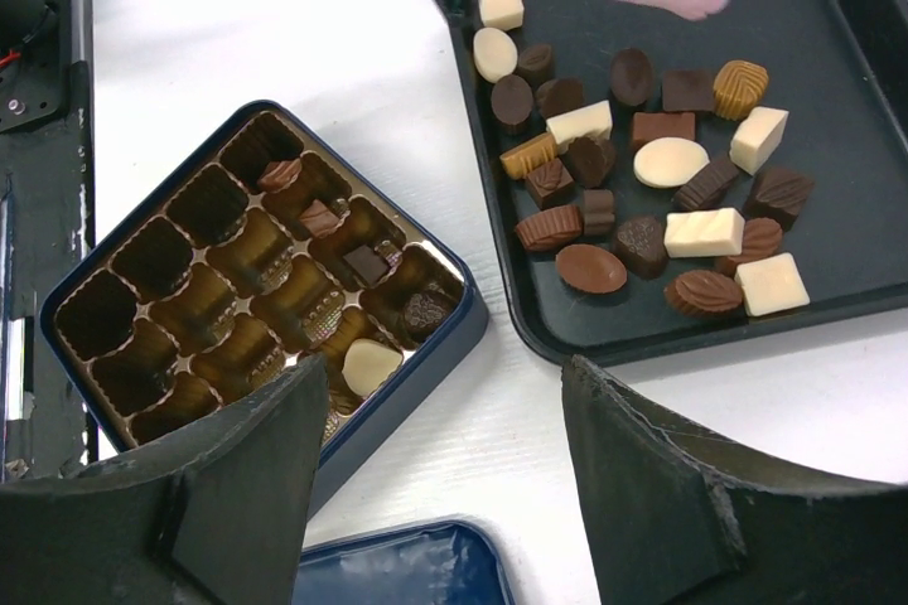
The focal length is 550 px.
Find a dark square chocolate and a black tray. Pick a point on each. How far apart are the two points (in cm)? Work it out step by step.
Dark square chocolate: at (686, 91), depth ≈ 30.6 cm
Black tray: at (884, 138), depth ≈ 29.4 cm
Offset in the image plane ≈ 10.7 cm
Depth offset = 30.6 - 29.4 = 1.2 cm
Distance = sqrt(offset in the image plane^2 + depth offset^2) = sqrt(10.7^2 + 1.2^2) = 10.8 cm
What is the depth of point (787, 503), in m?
0.050
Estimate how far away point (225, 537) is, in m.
0.081
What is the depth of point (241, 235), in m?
0.314
